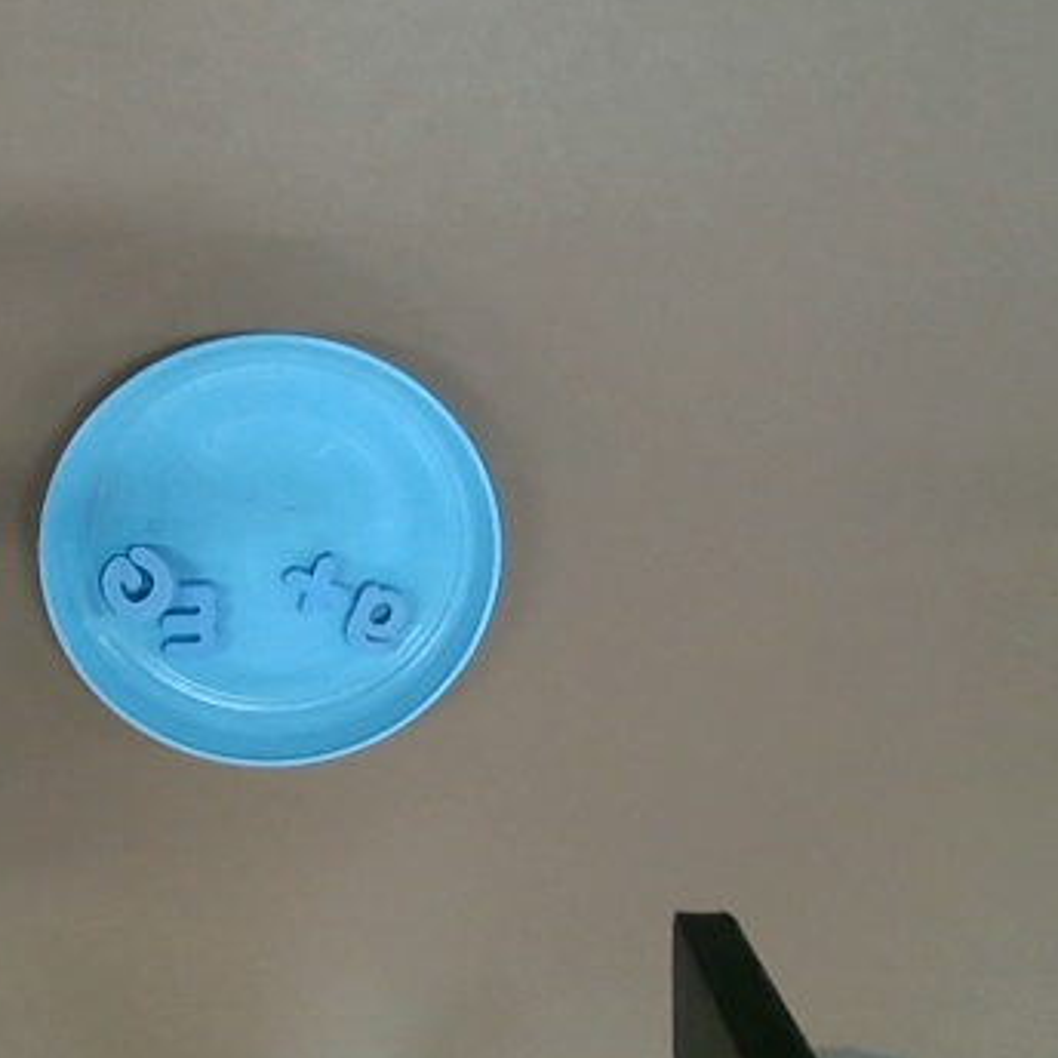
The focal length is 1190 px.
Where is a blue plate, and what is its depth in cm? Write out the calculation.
Pixel: (266, 530)
Endpoints: (41, 550), (499, 550)
Apparent size = 499 - 41 = 458 px
True size ≈ 19.5 cm
Depth = focal length · true size / apparent size = 1190 · 19.5 / 458 = 50.7 cm
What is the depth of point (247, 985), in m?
0.607
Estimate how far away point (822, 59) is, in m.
0.493
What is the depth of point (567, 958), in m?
0.622
